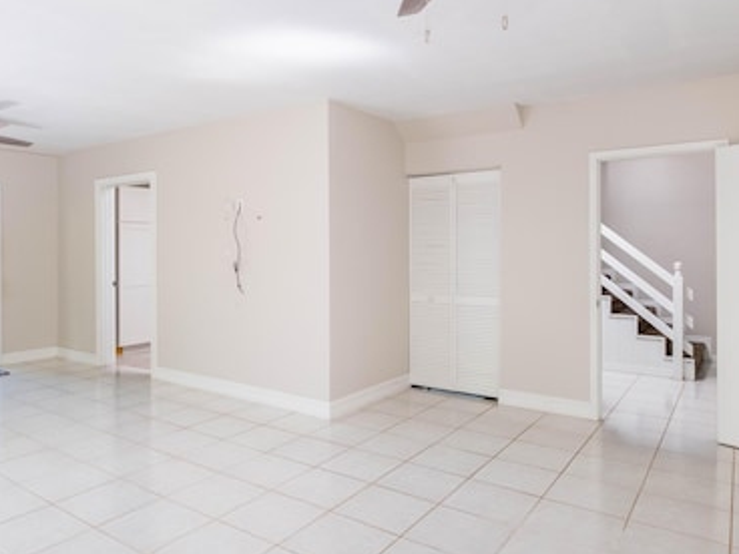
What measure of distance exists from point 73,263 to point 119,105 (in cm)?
287

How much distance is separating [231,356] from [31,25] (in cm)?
311

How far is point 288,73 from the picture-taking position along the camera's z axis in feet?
12.2

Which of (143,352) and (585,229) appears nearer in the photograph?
(585,229)

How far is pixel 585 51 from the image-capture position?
3484 millimetres

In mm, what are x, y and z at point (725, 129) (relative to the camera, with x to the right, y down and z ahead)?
(2418, -1023, 4132)

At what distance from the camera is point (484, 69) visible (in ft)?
12.3

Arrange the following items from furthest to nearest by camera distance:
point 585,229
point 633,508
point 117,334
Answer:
1. point 117,334
2. point 585,229
3. point 633,508

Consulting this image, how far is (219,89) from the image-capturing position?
13.3 feet

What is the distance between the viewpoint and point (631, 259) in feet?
24.8

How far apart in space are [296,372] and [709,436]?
3.03 metres

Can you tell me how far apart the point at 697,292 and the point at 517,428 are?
4110 millimetres

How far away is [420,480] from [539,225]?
7.80ft

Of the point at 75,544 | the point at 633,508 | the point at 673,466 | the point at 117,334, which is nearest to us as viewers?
the point at 75,544

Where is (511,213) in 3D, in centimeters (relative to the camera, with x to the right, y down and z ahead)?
(116, -54, 491)

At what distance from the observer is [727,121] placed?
4.12 m

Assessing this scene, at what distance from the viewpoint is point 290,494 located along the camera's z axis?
3.15 m

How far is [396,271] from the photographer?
5337mm

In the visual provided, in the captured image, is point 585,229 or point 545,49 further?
point 585,229

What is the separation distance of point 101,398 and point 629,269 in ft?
20.0

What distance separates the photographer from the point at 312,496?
3139 mm

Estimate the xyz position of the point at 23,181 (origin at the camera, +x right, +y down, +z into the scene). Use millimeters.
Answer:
(-4087, -1125, 6324)

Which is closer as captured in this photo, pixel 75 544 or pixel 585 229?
pixel 75 544
